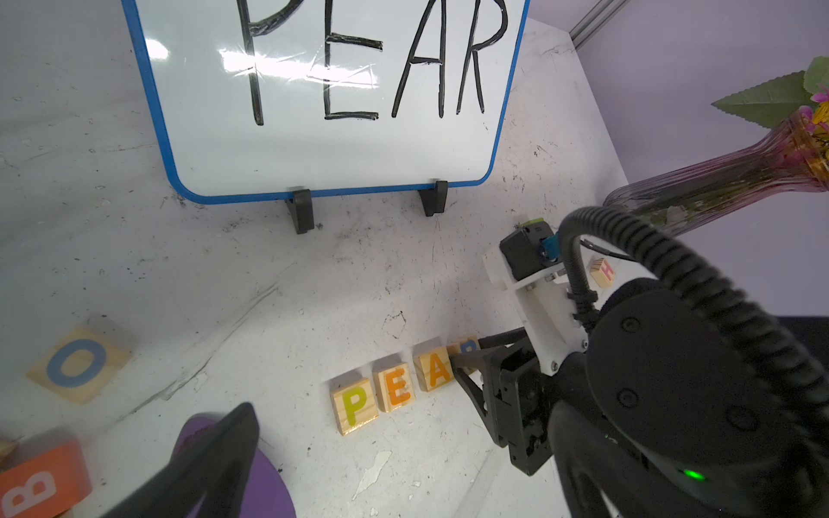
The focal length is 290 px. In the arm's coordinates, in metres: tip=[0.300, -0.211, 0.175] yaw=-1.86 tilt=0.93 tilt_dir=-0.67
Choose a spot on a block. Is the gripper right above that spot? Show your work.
Block: pixel (355, 403)
Where the gripper would land: (319, 394)
Gap right in the picture ≈ 0.025 m
Gap up in the picture ≈ -0.007 m
Picture right, in the arm's axes = (cos(yaw), sin(yaw)) = (cos(-1.86), sin(-1.86)) = (-0.285, -0.958)
Picture up, in the arm's axes = (-sin(yaw), cos(yaw)) = (0.958, -0.285)
Move = gap right * picture right + gap up * picture up = 0.025 * (-0.285, -0.958) + (-0.007) * (0.958, -0.285) = (-0.014, -0.022) m
Target = tip + move = (0.300, -0.211) + (-0.014, -0.022) = (0.286, -0.233) m
Length of the move = sqrt((-0.014)^2 + (-0.022)^2) = 0.026 m
Lined up (within 0.02 m)? 0.026 >= 0.02, so no
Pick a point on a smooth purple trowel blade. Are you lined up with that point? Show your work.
Smooth purple trowel blade: pixel (266, 500)
Where the gripper would land: (319, 394)
Gap right in the picture ≈ -0.031 m
Gap up in the picture ≈ -0.054 m
Picture right, in the arm's axes = (cos(yaw), sin(yaw)) = (cos(-1.86), sin(-1.86)) = (-0.285, -0.958)
Picture up, in the arm's axes = (-sin(yaw), cos(yaw)) = (0.958, -0.285)
Move = gap right * picture right + gap up * picture up = -0.031 * (-0.285, -0.958) + (-0.054) * (0.958, -0.285) = (-0.043, 0.045) m
Target = tip + move = (0.300, -0.211) + (-0.043, 0.045) = (0.257, -0.166) m
Length of the move = sqrt((-0.043)^2 + 0.045^2) = 0.062 m
Lined up (within 0.02 m)? 0.062 >= 0.02, so no
